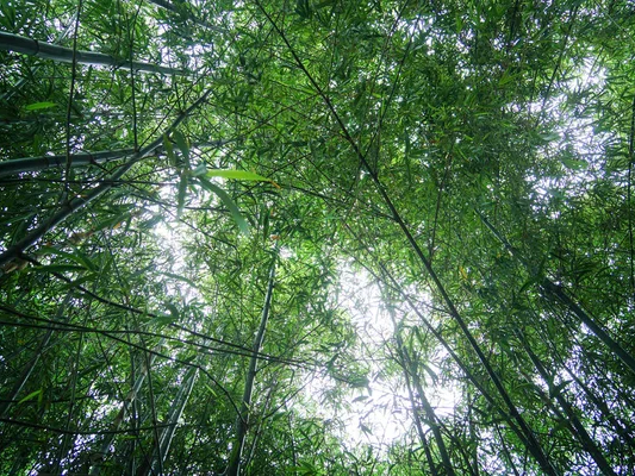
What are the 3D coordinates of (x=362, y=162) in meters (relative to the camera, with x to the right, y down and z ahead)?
(0.22, -0.37, 1.80)

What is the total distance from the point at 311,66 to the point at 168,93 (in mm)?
907

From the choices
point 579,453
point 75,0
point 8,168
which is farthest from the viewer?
point 75,0

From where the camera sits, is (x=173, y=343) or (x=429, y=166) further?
(x=429, y=166)

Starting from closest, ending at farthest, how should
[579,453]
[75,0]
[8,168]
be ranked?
[8,168]
[579,453]
[75,0]

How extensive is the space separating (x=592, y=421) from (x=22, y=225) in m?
3.33

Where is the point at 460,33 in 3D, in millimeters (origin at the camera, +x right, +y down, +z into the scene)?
(826, -1184, 2170)

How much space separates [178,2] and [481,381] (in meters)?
2.61

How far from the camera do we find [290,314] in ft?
9.15

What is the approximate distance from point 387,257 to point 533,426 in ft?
4.33

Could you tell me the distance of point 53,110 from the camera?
2.08 metres

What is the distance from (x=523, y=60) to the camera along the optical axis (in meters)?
2.02

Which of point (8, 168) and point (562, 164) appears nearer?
point (8, 168)

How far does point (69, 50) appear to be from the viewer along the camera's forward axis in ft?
6.26

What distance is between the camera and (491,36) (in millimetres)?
2011

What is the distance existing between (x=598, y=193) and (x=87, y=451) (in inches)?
126

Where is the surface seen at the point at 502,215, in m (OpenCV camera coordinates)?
(1.11, -0.13, 2.26)

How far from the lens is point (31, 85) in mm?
1967

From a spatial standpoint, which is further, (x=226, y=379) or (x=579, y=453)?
(x=226, y=379)

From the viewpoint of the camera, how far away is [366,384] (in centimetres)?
186

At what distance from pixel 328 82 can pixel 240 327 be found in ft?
5.66

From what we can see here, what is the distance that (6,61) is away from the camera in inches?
76.8

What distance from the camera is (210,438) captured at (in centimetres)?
205
